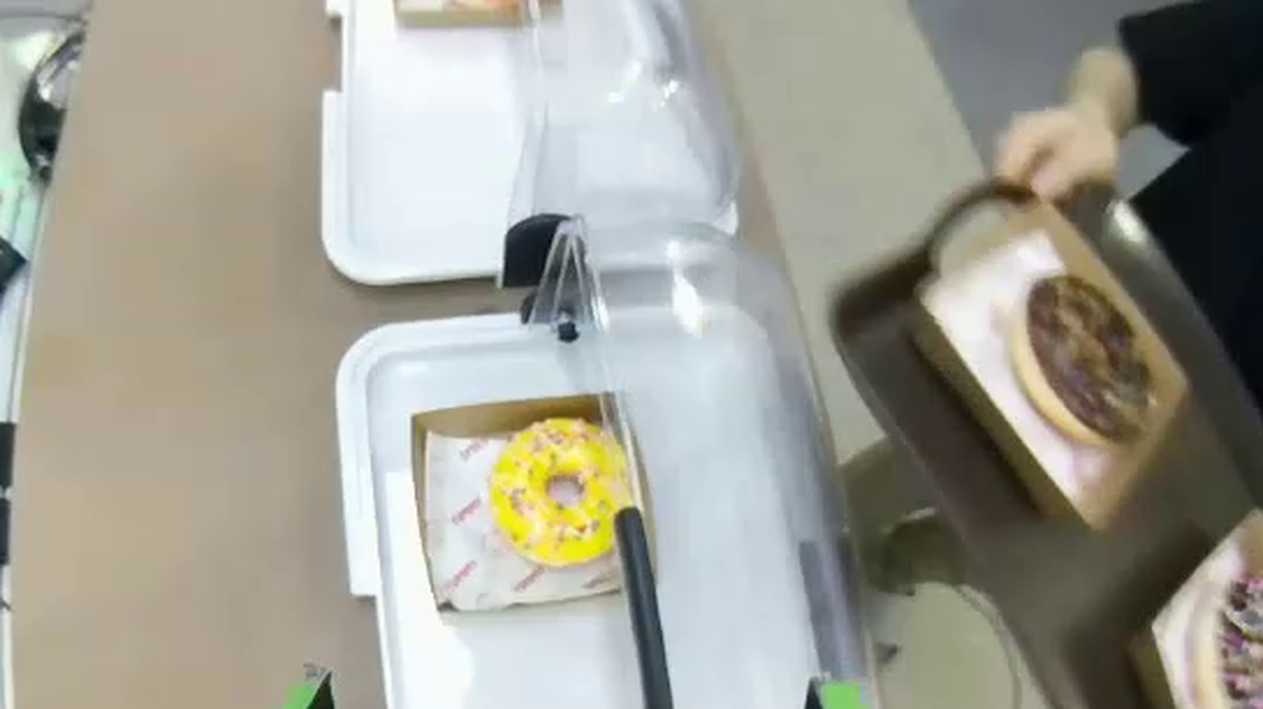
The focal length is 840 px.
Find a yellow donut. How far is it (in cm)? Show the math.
Location: (559, 480)
Edges: (559, 418), (559, 566)
Size in the image = 566 - 418 = 148 px
Physical size ≈ 9.4 cm
Depth = focal length · physical size / size in the image = 840 · 9.4 / 148 = 53.4 cm
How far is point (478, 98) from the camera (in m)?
0.642
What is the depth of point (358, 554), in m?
0.510
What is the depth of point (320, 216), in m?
0.605
